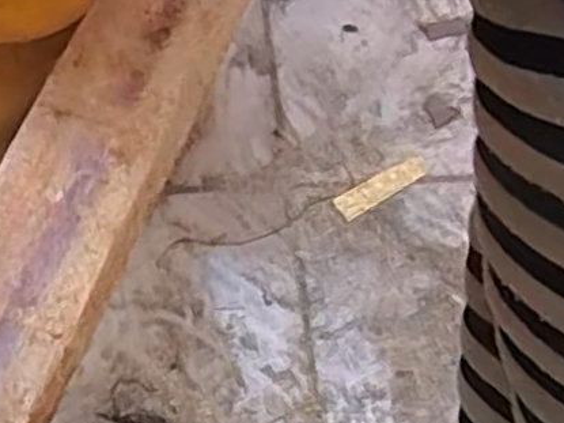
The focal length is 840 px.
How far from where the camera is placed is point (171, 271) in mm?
433

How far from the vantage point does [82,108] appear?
1.166 ft

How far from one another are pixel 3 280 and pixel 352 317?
7.24 inches

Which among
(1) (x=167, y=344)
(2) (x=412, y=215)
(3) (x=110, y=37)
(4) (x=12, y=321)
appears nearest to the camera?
(4) (x=12, y=321)

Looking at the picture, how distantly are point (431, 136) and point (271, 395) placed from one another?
7.20 inches

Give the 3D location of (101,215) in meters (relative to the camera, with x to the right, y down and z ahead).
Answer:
(-0.072, 0.002, 0.333)

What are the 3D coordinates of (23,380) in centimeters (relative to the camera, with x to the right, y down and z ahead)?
(-9.4, 6.1, 30.1)

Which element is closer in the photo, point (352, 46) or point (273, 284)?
point (273, 284)

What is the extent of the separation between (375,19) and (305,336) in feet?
0.720

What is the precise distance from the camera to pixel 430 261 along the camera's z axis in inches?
17.67

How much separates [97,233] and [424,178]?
0.702ft

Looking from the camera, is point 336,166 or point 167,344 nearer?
point 167,344

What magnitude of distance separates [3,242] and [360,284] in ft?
0.627

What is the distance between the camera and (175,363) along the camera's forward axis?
1.340ft

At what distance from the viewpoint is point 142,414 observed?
392 mm

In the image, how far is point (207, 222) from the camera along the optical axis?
1.479ft

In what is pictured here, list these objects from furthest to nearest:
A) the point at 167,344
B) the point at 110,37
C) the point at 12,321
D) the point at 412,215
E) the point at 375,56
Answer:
1. the point at 375,56
2. the point at 412,215
3. the point at 167,344
4. the point at 110,37
5. the point at 12,321

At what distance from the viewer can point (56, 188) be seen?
13.27 inches

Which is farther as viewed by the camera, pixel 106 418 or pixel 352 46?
pixel 352 46

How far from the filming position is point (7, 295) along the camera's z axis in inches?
12.39

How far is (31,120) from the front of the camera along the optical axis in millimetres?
350

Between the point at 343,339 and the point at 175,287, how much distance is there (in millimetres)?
89

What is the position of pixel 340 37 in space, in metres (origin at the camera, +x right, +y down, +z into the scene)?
(0.036, -0.108, 0.524)
